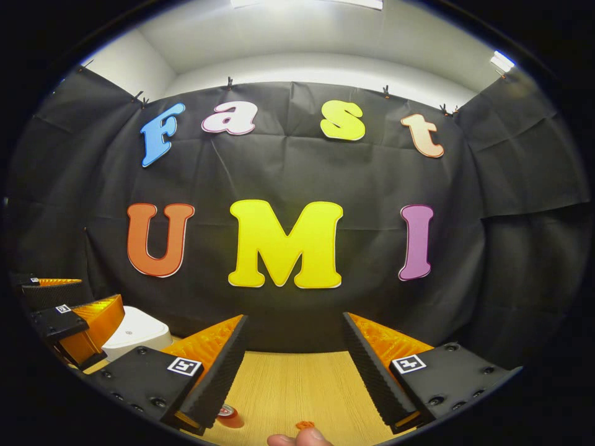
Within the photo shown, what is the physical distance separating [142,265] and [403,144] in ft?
3.90

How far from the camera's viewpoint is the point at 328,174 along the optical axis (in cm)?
66.5

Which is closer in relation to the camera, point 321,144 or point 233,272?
point 233,272

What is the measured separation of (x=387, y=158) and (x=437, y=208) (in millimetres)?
312

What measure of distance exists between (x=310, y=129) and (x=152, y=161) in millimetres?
642

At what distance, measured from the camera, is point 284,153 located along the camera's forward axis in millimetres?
669

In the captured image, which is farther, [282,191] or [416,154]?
[416,154]

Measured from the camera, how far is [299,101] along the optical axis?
71.0 cm

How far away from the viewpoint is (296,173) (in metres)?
0.66

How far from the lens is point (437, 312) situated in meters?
0.62

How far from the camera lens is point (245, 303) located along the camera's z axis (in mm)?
580

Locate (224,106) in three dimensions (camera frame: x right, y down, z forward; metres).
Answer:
(-0.313, -0.573, 0.672)

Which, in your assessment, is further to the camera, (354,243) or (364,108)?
(364,108)

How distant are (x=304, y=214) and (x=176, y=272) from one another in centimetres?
48.8

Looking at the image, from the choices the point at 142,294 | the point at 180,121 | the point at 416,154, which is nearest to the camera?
the point at 142,294

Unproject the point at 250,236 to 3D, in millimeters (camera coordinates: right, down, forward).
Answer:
(-148, 49, 605)

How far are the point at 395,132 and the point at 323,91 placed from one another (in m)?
0.39

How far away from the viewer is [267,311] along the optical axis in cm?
58.4

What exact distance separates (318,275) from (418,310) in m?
0.48

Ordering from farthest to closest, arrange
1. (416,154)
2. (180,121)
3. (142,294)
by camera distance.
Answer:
(416,154) > (180,121) > (142,294)

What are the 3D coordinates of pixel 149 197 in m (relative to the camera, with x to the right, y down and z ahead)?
(-0.544, -0.110, 0.572)

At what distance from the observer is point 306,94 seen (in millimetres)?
721

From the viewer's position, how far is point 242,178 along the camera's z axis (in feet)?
2.10
